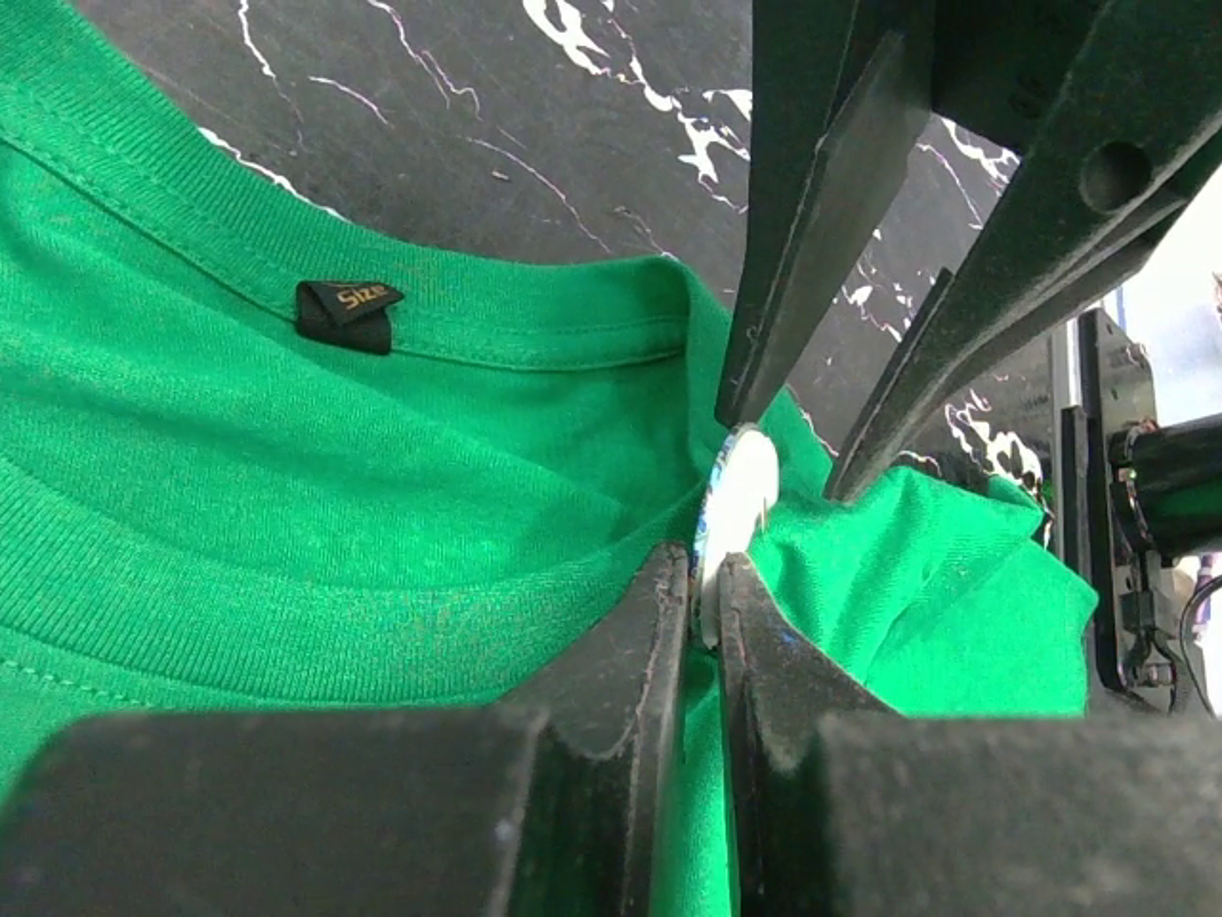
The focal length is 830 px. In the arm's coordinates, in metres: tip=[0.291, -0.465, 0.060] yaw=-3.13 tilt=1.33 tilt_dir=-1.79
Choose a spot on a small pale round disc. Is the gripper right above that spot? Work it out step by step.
Small pale round disc: at (743, 478)
Going straight down, the gripper lands at: (593, 593)
Error right in the picture: about 0.002 m
Error up in the picture: about 0.014 m
Picture right, in the arm's axes = (cos(yaw), sin(yaw)) = (cos(-3.13), sin(-3.13)) = (-1.000, -0.012)
Picture up, in the arm's axes = (-sin(yaw), cos(yaw)) = (0.012, -1.000)
Move = error right * picture right + error up * picture up = 0.002 * (-1.000, -0.012) + 0.014 * (0.012, -1.000) = (-0.002, -0.014) m
Goal = tip + move = (0.291, -0.465) + (-0.002, -0.014) = (0.289, -0.479) m
Length of the move = sqrt((-0.002)^2 + (-0.014)^2) = 0.014 m
Lined up (within 0.02 m)? 0.014 < 0.02, so yes
